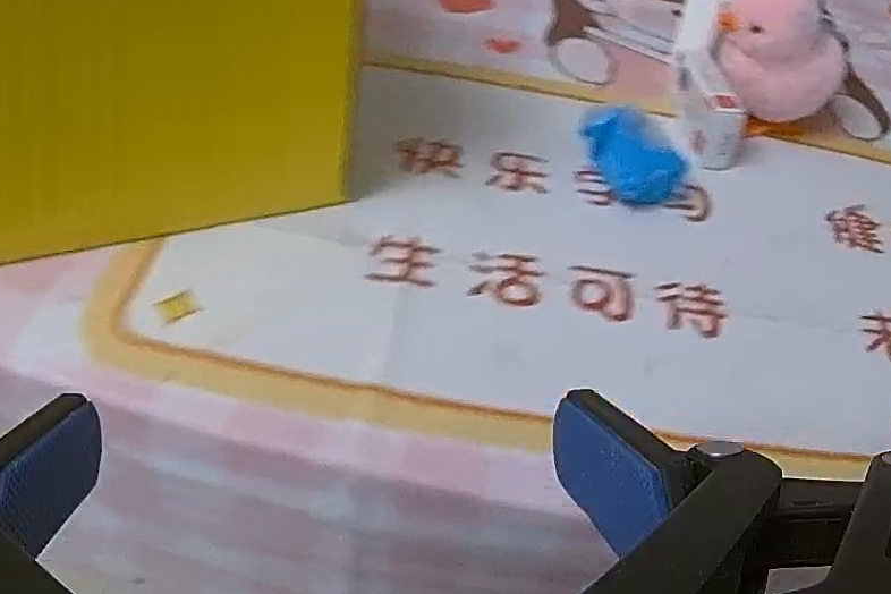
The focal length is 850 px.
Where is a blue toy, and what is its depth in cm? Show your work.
Position in the image: (630, 157)
Endpoints: (604, 107), (666, 202)
Size in the image = √((666 - 604)² + (202 - 107)²) = 113 px
Real size ≈ 4.8 cm
Distance = focal length × real size / size in the image = 850 × 4.8 / 113 = 36.1 cm
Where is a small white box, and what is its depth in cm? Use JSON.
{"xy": [706, 76], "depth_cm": 36.8}
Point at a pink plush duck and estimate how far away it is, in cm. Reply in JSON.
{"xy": [780, 52], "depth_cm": 35.0}
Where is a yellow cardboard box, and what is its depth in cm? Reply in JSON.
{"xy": [10, 88], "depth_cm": 25.2}
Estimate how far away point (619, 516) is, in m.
0.110
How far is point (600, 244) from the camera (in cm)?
32.2
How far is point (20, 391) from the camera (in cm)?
27.1
